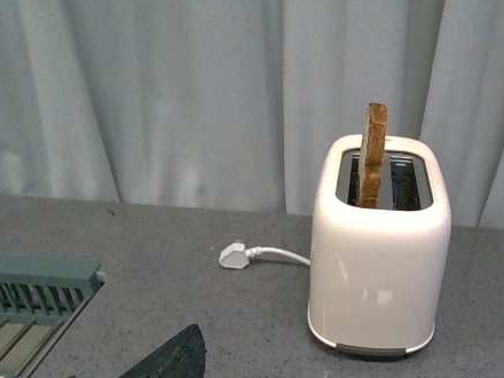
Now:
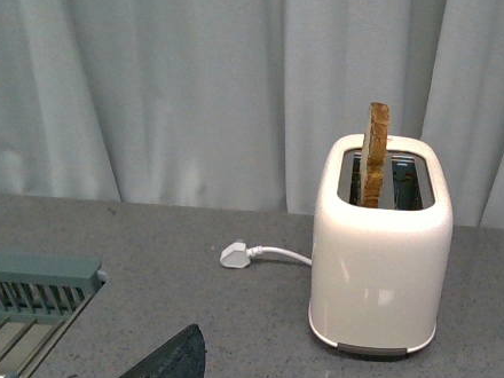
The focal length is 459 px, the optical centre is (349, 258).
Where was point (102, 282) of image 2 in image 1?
[101, 283]
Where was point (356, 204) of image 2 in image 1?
[355, 204]
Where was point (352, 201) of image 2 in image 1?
[350, 201]
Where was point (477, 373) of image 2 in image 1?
[475, 374]
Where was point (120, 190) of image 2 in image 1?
[119, 191]
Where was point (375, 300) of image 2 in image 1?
[373, 301]
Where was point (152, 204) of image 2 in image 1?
[152, 205]
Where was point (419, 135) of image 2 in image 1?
[418, 136]
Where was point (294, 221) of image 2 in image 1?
[293, 222]
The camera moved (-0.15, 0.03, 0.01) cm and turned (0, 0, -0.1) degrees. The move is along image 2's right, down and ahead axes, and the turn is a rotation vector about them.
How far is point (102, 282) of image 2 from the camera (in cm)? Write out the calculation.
Same point in image 1: (101, 283)
Lens distortion: small
Corrected for the turn = (101, 283) rotated by (0, 0, 0.1) degrees = (101, 283)
Shift in x = 101 - 102 = -1 px, too small to triangulate
Estimated depth ≈ 57.0 cm
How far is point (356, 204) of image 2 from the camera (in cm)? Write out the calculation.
Same point in image 1: (355, 204)
Lens distortion: small
Corrected for the turn = (355, 204) rotated by (0, 0, 0.1) degrees = (355, 204)
Shift in x = 355 - 356 = -1 px, too small to triangulate
Estimated depth ≈ 44.1 cm
